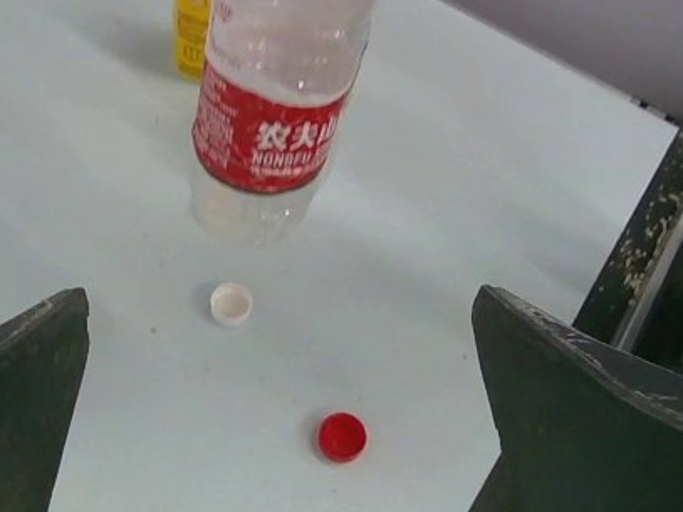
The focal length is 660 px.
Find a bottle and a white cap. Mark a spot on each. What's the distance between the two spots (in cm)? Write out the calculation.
Bottle: pixel (276, 71), depth ≈ 24.6 cm
White cap: pixel (230, 303), depth ≈ 50.0 cm
Gap across the image ≈ 12.3 cm
Depth gap = 50.0 - 24.6 = 25.4 cm
Distance = √(gap across the image² + depth gap²) = √(12.3² + 25.4²) = 28.2 cm
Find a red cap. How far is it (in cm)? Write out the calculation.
Position in the image: (343, 438)
Opposite edges: (329, 414), (353, 461)
Size in the image = √((353 - 329)² + (461 - 414)²) = 53 px
Physical size ≈ 3.4 cm
Depth = focal length · physical size / size in the image = 660 · 3.4 / 53 = 42.3 cm
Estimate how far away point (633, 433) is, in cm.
8.6
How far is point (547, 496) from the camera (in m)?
0.112
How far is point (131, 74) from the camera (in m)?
0.635
